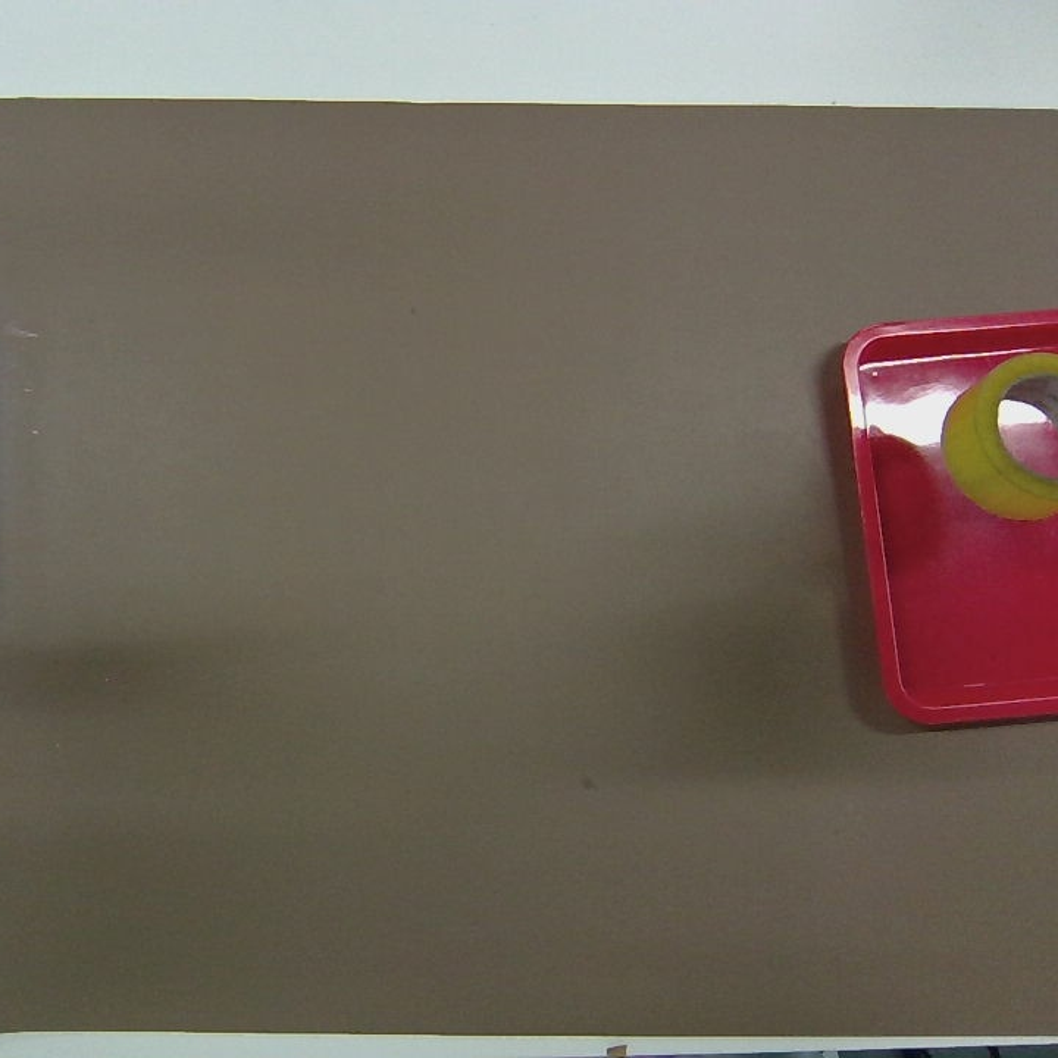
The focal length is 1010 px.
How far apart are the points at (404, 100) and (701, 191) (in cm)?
27.6
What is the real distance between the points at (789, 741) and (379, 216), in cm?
57.0
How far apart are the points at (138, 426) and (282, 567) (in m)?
0.18
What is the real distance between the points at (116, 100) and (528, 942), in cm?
80.5
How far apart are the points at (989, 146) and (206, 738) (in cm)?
85.5
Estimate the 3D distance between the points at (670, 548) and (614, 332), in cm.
19.4
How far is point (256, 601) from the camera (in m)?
0.85
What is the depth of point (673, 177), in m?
0.89
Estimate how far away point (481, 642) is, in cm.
84.8
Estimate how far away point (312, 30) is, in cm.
91.5
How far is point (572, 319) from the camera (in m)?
0.88
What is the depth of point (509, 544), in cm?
85.3
